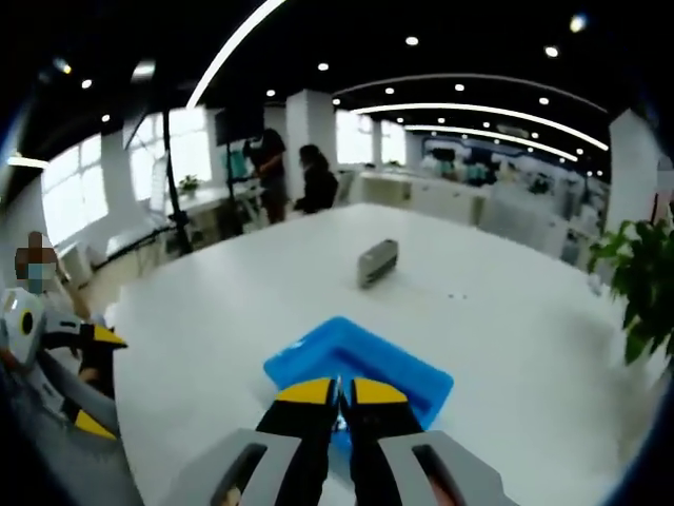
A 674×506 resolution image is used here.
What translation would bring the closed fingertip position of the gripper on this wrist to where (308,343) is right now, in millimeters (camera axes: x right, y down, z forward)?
(-43, 31, 130)

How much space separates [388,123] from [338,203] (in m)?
4.658

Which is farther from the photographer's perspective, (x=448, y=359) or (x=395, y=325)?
(x=395, y=325)

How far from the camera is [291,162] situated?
11.863 ft

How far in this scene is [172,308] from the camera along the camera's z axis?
0.371m

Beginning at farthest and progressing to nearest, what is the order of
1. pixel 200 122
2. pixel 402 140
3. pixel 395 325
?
1. pixel 402 140
2. pixel 200 122
3. pixel 395 325

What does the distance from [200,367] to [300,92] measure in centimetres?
403.1

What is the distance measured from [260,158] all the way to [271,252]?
73.11 inches

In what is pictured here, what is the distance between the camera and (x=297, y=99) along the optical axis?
9.630 feet

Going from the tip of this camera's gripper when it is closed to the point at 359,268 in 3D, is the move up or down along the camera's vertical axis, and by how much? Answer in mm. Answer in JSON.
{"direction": "up", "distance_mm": 58}

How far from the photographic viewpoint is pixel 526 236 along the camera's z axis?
1.010 m

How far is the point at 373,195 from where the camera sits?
3.271 metres

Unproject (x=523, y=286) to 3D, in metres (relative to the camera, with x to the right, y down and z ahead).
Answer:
(0.463, 0.050, 0.418)

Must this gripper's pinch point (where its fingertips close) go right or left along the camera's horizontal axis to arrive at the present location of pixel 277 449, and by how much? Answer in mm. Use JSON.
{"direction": "left", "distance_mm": 22}

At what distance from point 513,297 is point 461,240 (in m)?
0.331

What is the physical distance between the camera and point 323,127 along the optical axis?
3344mm

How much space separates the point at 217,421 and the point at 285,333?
176mm

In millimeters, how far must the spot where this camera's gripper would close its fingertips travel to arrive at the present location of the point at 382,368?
149

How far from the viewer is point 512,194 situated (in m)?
1.055

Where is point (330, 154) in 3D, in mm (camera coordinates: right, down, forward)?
(-188, -2051, 3704)

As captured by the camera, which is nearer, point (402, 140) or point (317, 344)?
point (317, 344)

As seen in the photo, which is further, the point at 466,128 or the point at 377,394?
the point at 466,128

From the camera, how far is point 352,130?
15.119 ft

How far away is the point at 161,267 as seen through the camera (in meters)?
0.541

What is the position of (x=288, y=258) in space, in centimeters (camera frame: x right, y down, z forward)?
(-13.7, -2.0, 56.9)

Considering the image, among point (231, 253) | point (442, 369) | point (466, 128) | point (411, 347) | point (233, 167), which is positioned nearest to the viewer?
point (442, 369)

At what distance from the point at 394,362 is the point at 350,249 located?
411 millimetres
